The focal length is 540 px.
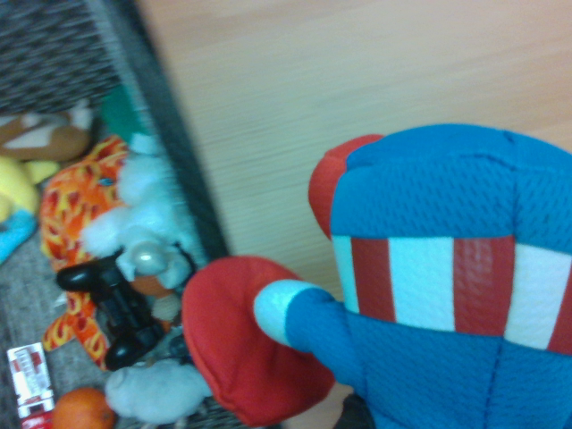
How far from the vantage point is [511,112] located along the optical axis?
308 millimetres

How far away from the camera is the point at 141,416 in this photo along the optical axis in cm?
69.4

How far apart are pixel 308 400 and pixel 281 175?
13.8cm

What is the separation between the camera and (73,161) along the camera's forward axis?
2.580 ft

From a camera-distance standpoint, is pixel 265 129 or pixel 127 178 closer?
pixel 265 129

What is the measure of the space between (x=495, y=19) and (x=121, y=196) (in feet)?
1.773

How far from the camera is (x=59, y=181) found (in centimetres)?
73.1

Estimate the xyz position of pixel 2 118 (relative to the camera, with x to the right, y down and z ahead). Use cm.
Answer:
(-37.1, -11.8, 71.3)

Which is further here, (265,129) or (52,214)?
(52,214)

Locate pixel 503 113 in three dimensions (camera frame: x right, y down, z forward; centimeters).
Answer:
(12.2, -5.4, 30.8)

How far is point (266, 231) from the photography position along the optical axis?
309 millimetres

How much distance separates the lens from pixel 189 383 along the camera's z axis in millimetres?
691

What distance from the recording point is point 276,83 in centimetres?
31.6

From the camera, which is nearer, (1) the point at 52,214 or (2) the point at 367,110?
(2) the point at 367,110

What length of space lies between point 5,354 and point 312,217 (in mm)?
657

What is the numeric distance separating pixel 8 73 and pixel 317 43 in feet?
1.574

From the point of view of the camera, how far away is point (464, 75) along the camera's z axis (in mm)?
311
